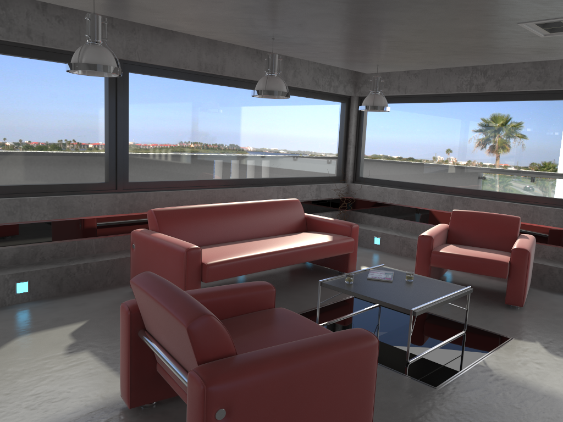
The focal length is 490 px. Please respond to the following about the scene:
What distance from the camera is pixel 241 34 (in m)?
4.66

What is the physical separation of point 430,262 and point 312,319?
5.83 ft

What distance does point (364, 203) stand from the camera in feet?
27.3

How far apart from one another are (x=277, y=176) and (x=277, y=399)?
5455 mm

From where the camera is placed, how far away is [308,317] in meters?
4.66

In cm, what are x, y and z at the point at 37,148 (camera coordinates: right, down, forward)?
(-251, -65, 501)

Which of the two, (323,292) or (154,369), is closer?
(154,369)

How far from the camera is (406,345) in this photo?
411 centimetres

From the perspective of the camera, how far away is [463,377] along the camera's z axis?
3582mm

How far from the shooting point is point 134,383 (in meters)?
2.88

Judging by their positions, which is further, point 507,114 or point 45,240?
point 507,114

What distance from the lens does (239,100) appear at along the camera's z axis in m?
6.77

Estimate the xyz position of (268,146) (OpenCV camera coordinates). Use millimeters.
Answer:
(-193, -956, 7279)

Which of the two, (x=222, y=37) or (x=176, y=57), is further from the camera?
(x=176, y=57)

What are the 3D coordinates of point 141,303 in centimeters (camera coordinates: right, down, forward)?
(-78, 52, 271)

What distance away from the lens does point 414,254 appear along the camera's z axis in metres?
7.27

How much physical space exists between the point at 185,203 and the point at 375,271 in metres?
2.66

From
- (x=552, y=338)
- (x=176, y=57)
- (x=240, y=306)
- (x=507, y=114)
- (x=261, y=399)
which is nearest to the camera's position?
(x=261, y=399)

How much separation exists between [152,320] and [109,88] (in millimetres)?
3588

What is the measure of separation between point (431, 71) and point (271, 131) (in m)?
2.56

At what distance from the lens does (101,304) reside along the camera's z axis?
4717mm

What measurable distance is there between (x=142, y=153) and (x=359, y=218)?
4045 millimetres

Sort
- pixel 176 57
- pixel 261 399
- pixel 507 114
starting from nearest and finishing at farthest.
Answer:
pixel 261 399
pixel 176 57
pixel 507 114
